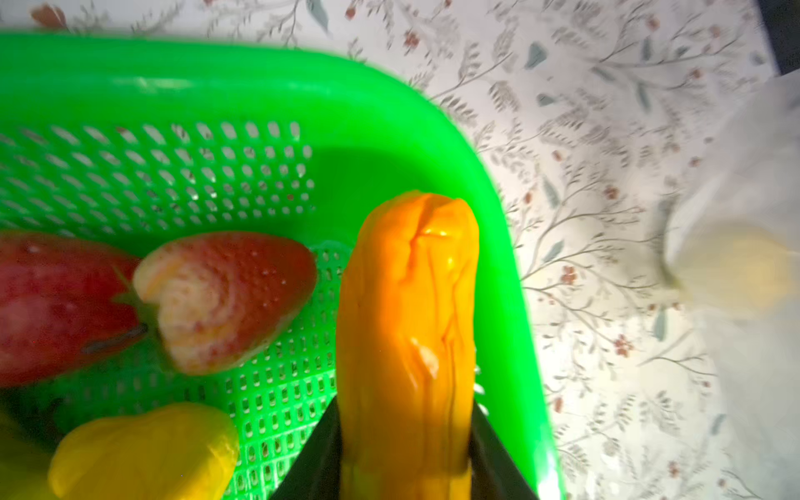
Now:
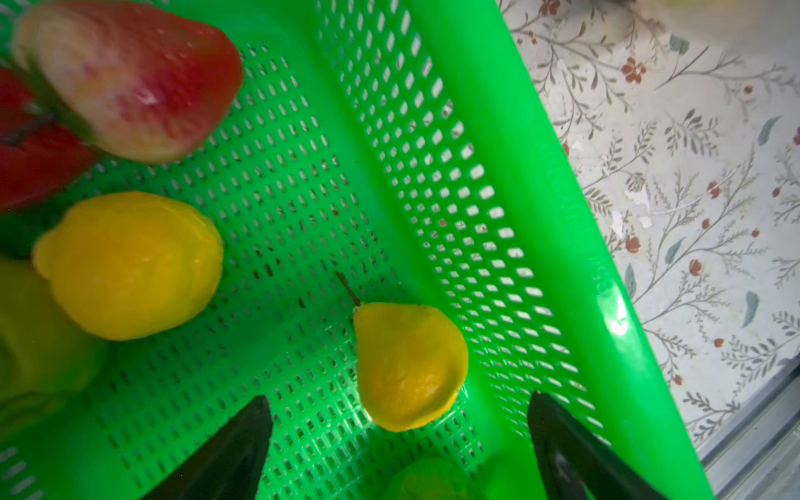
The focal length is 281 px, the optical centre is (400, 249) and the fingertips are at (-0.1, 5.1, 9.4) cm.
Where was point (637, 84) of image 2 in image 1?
[624, 358]
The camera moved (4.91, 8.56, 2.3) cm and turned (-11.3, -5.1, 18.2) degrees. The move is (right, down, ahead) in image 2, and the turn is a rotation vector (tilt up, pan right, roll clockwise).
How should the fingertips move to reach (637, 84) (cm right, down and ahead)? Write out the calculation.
Same point in image 1: (624, 358)
Lens distortion: small, but non-square pixels can throw off triangulation
Depth ≈ 20.2 cm
Right of the camera ≈ 17.1 cm
Down from the camera ≈ -11.1 cm
Offset = (right, down, depth) - fingertips = (17.1, -11.1, 20.2) - (-0.1, 5.1, 9.4) = (17.2, -16.2, 10.8) cm
Between the fingers? no
